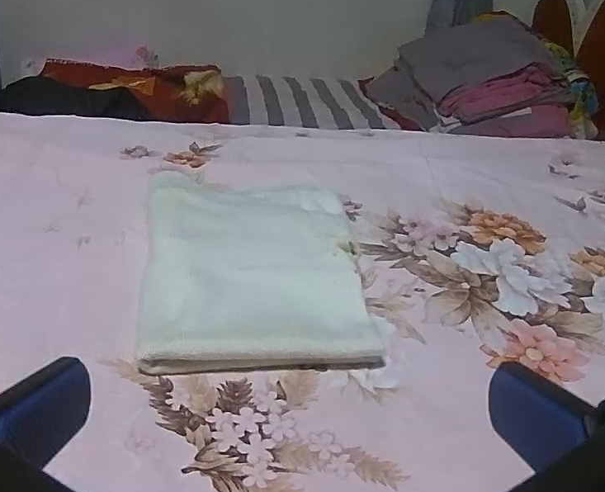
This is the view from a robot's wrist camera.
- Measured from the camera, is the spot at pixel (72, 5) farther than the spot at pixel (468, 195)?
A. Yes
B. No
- A. Yes
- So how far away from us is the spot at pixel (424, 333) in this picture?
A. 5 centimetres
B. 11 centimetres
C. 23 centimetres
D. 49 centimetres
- D. 49 centimetres
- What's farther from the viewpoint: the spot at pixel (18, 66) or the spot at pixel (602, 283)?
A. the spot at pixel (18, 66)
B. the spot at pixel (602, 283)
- A. the spot at pixel (18, 66)
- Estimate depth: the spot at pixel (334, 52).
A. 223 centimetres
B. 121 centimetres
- A. 223 centimetres
